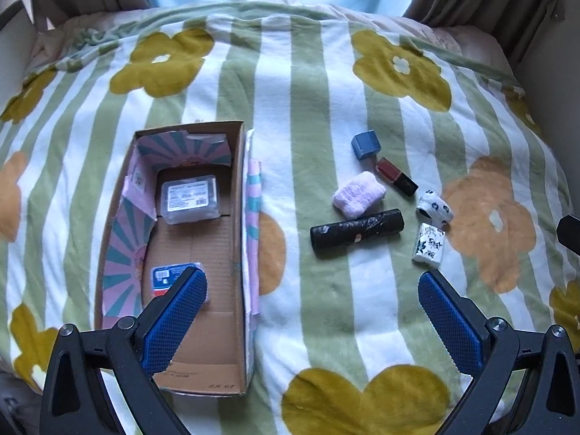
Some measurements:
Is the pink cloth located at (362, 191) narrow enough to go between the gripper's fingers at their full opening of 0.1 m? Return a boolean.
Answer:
True
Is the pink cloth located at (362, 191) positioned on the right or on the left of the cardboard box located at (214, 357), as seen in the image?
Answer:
right
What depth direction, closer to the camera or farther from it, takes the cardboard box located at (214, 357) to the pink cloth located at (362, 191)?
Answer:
farther
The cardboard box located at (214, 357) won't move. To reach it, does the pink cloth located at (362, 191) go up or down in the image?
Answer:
down
